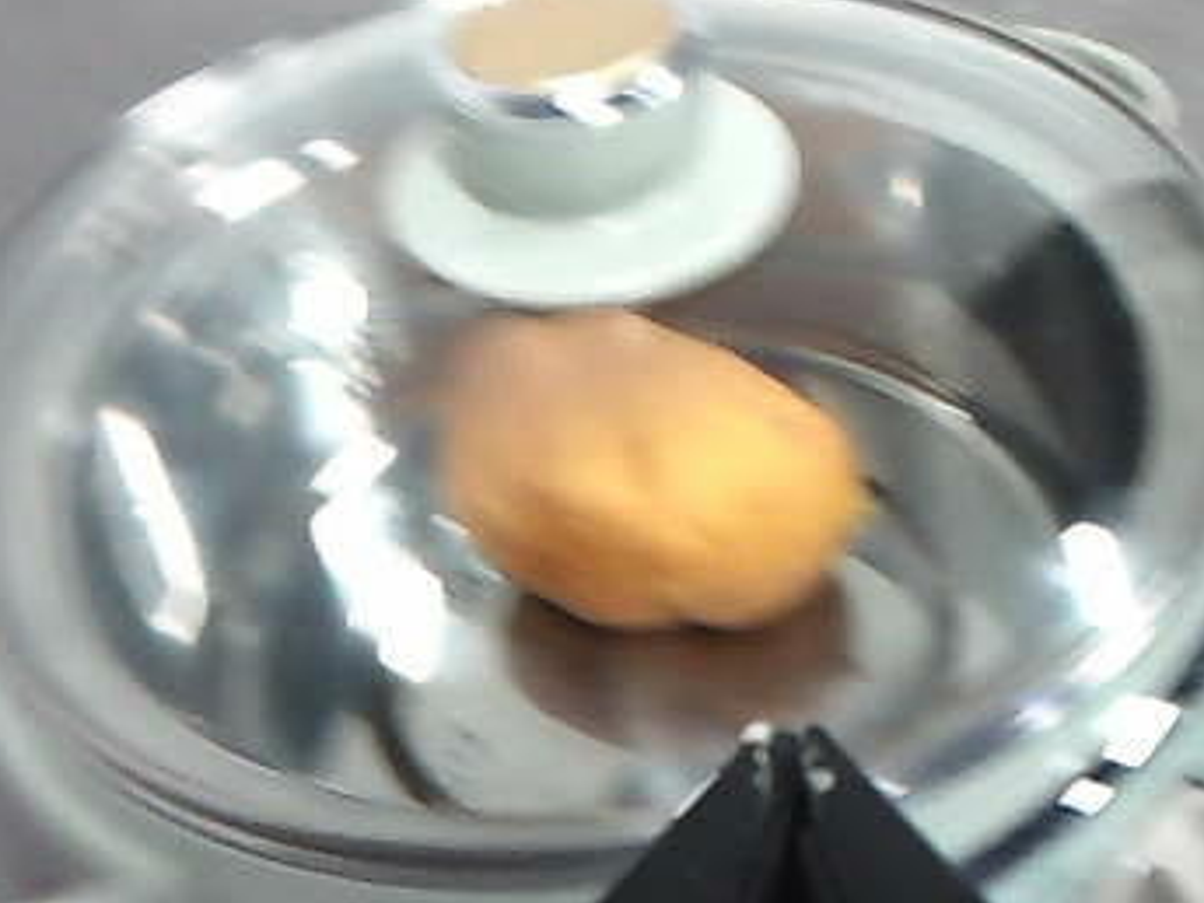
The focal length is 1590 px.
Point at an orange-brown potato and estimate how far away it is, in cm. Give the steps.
Location: (642, 477)
Opposite edges: (446, 403), (838, 554)
Apparent size = √((838 - 446)² + (554 - 403)²) = 420 px
Real size ≈ 9.5 cm
Distance from the camera = focal length × real size / apparent size = 1590 × 9.5 / 420 = 36.0 cm
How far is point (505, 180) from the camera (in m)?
0.26
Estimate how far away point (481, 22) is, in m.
0.26
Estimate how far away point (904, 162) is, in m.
0.36
